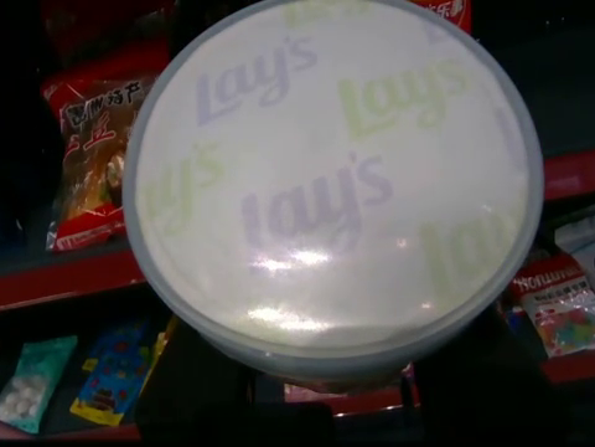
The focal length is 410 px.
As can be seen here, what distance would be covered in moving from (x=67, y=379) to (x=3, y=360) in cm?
20.0

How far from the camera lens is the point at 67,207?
0.49 meters

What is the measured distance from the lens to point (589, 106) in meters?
0.44

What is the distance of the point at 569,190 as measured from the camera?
1.280 ft

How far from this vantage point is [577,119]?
42.3cm

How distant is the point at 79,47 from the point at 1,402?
30.07 inches

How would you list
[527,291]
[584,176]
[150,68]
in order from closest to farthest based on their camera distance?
[584,176] → [150,68] → [527,291]

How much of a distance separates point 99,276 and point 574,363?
721 mm

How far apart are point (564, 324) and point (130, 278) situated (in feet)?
2.22

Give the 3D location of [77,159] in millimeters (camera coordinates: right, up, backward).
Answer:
(-277, 80, -506)

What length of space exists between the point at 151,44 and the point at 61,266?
0.31 meters

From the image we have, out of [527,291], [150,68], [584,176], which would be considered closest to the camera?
[584,176]

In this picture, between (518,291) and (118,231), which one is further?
(518,291)

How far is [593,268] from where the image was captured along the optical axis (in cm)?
70.2

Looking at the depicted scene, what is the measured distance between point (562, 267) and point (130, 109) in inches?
29.35

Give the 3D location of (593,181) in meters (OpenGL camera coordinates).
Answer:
(0.286, 0.040, -0.388)

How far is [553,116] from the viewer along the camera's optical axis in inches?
17.25

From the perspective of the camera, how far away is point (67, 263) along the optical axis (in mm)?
460

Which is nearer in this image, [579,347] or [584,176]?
[584,176]

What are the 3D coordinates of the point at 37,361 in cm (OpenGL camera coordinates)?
(-59.6, -31.7, -91.0)

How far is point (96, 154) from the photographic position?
0.49m

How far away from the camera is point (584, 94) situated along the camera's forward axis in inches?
17.99

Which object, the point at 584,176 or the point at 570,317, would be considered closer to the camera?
the point at 584,176
